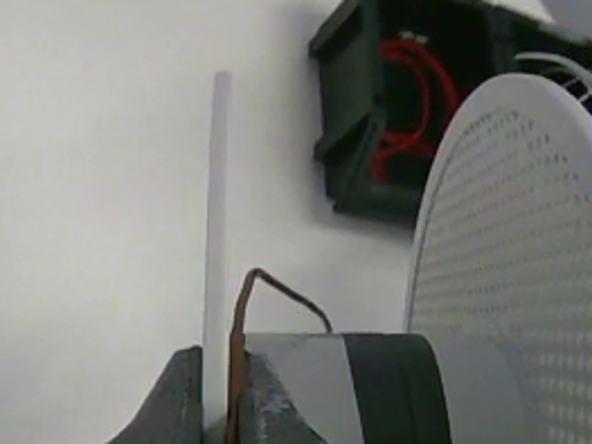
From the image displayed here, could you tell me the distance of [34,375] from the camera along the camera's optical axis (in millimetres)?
461

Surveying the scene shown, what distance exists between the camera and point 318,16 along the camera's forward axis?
2.255ft

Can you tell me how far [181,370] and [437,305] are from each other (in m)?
0.11

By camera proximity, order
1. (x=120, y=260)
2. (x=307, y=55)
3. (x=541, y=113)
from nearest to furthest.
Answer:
(x=541, y=113), (x=120, y=260), (x=307, y=55)

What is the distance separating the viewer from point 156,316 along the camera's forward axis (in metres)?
0.51

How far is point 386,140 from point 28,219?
27.2cm

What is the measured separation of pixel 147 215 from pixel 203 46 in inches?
5.71

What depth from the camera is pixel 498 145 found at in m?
0.19

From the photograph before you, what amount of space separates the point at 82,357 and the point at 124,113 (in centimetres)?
16.6

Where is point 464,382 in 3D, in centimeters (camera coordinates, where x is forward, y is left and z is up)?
(18.3, -3.4, -3.3)

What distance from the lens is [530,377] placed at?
0.576 feet

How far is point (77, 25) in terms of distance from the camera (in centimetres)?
57.3

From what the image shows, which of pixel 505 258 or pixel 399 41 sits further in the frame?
pixel 399 41

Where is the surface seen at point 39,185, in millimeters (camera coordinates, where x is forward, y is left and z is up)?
(510, 151, 21)

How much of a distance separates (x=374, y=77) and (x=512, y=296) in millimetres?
406

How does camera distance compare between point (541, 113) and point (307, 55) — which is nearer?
point (541, 113)

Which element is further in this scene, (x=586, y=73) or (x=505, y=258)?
(x=586, y=73)

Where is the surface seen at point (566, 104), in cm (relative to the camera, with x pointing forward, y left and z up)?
(16.2, -4.8, 2.1)

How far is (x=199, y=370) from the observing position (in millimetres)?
130

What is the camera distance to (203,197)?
1.851 feet

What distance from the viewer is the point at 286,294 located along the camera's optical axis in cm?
56.4

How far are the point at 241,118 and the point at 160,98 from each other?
0.06 metres

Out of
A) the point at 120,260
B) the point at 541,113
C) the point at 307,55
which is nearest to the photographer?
the point at 541,113
